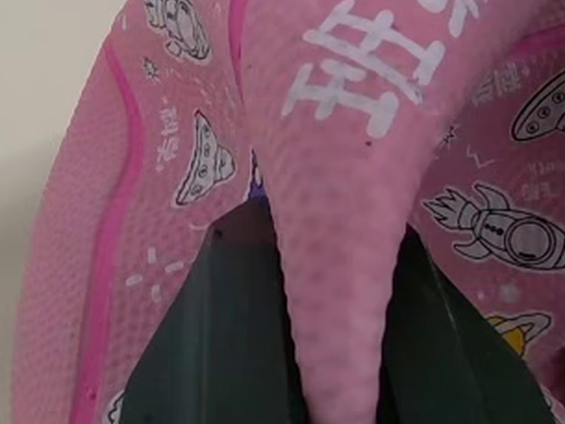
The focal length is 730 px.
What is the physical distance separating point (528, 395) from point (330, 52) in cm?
3.4

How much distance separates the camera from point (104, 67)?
14.4 cm

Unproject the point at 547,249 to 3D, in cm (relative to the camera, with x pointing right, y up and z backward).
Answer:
(5.1, -0.7, -14.8)

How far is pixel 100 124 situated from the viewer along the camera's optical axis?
13.9cm

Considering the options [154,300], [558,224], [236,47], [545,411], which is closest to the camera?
[545,411]

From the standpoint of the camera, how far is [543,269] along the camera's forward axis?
144 mm

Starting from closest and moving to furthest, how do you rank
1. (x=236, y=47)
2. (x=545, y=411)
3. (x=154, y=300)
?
(x=545, y=411), (x=236, y=47), (x=154, y=300)

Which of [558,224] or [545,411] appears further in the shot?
[558,224]

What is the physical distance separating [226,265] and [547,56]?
84 millimetres

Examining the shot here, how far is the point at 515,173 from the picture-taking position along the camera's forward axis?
140 millimetres

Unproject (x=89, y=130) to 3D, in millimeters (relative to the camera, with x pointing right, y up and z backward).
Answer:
(-38, 16, -142)

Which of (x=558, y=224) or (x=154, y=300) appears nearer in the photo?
(x=154, y=300)

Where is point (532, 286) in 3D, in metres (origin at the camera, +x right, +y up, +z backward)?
(0.047, -0.014, -0.144)

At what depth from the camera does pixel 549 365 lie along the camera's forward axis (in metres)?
0.147

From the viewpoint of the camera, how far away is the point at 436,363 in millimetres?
64

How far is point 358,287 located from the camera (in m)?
0.063

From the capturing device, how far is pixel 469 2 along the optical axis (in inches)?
2.95

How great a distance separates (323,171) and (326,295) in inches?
0.41

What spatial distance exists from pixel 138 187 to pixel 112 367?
32 millimetres

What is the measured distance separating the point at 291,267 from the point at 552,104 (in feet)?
0.287

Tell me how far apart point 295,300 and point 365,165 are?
13 millimetres

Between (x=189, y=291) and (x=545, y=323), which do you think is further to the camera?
(x=545, y=323)

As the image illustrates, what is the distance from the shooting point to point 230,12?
0.286 feet
